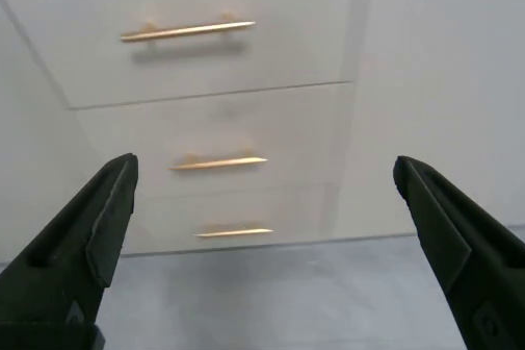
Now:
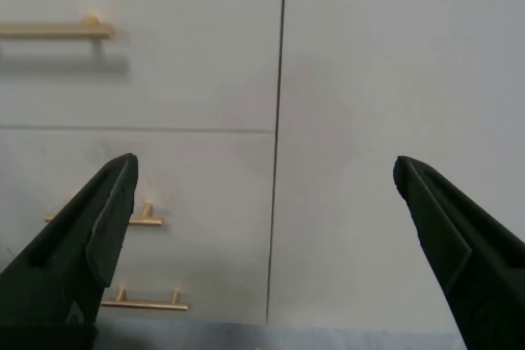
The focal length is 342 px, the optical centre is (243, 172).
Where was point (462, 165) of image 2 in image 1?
[473, 100]
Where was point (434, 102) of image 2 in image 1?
[456, 61]
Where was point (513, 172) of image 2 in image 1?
[505, 102]
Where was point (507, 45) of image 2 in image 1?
[500, 23]
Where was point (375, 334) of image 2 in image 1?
[407, 247]
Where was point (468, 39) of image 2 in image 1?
[477, 21]
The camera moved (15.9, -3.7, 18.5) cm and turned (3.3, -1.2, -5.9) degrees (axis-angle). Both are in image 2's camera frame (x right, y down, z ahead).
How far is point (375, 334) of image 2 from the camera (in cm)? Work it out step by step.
Match in image 1: (407, 247)
Lens distortion: small
Without the rotation = (407, 247) rotated by (-3.3, 1.2, 5.9) degrees = (409, 286)
Parallax in y = 286 - 334 = -48 px
Pixels from centre = 286 - 172 = 114 px
Depth = (focal length * move down - pixels from centre * move ahead) / parallax = (342 * (-3.7) - 114 * 18.5) / (-48) = (-1265.4 - 2109) / (-48) = -3374.4 / (-48) = 70.3 cm
